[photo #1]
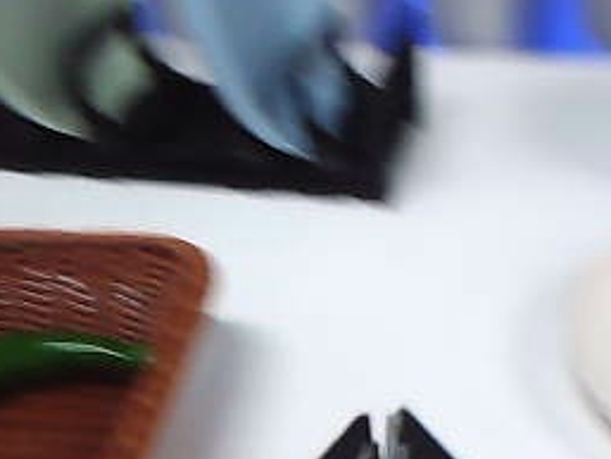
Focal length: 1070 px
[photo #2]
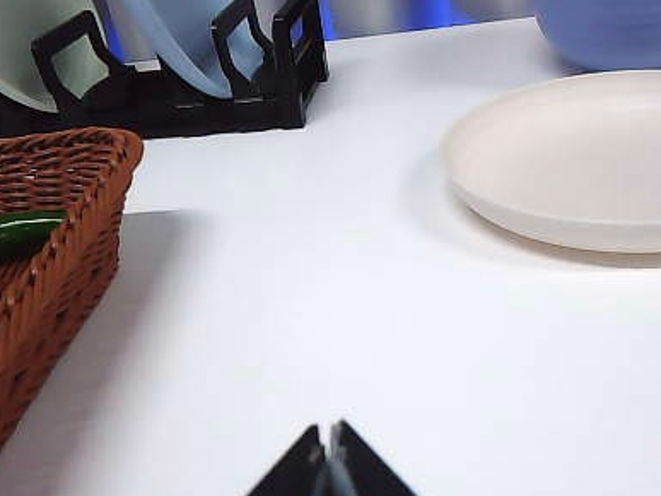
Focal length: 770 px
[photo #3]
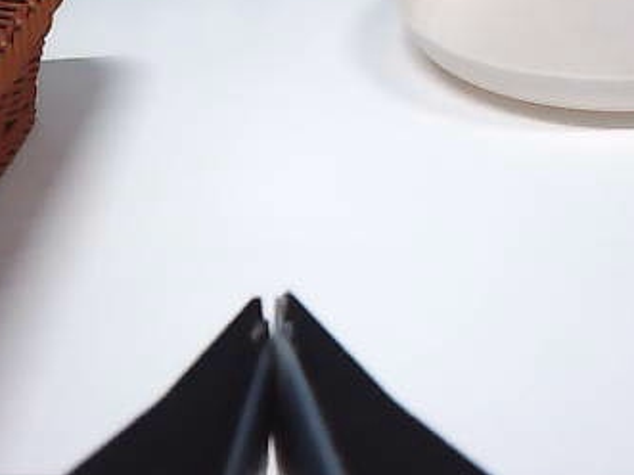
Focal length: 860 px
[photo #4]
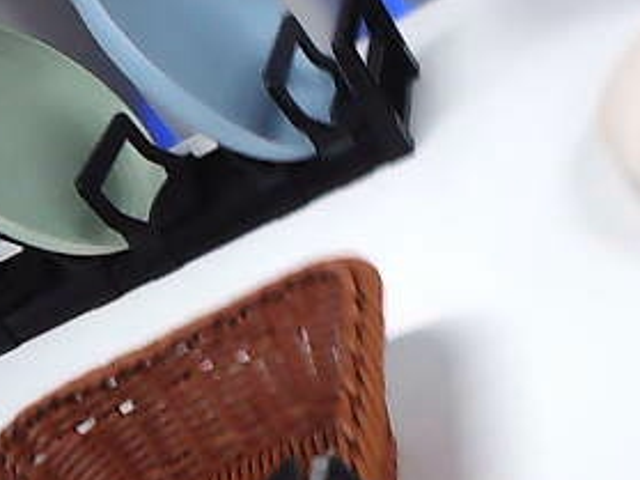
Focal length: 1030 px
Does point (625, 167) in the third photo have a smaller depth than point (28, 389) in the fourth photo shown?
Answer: Yes.
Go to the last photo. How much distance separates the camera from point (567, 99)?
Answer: 54.7 cm.
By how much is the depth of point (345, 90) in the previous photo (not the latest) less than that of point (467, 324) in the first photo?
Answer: 12.4 cm.
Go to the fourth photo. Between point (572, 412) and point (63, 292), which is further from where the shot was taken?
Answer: Point (63, 292).
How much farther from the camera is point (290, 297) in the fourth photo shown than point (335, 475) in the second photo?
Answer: 29.4 cm.
